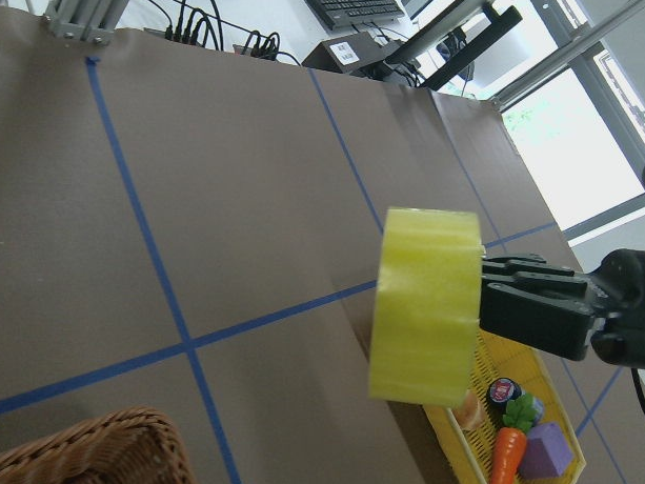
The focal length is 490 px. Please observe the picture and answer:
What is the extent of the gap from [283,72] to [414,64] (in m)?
0.552

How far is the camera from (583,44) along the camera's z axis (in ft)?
4.179

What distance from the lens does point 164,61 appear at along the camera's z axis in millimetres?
640

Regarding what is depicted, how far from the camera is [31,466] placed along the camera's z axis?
32.0 centimetres

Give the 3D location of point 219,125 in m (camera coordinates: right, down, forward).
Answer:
(-0.138, -0.156, 0.657)

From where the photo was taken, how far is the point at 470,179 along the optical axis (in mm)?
1113

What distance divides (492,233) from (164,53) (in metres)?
0.758

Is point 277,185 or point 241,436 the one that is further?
point 277,185

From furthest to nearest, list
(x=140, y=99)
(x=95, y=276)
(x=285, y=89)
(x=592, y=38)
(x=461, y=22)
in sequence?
(x=592, y=38) > (x=461, y=22) > (x=285, y=89) > (x=140, y=99) > (x=95, y=276)

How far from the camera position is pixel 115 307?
1.514ft

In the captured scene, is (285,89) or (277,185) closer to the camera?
(277,185)

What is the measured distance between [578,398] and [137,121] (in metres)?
0.976

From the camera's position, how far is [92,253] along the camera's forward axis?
0.469 metres

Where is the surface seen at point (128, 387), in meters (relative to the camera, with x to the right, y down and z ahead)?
(-0.174, 0.131, 0.439)

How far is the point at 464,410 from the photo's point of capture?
653mm

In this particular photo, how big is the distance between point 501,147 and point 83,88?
1.097 metres

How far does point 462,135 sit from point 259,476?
3.122 ft

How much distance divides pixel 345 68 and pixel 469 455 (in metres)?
0.764

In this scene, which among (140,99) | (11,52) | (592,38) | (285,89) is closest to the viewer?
(11,52)

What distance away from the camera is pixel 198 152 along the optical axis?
24.10 inches

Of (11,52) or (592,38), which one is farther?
(592,38)

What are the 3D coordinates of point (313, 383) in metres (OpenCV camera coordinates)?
(-0.011, 0.167, 0.575)

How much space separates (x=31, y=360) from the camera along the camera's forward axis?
398 mm
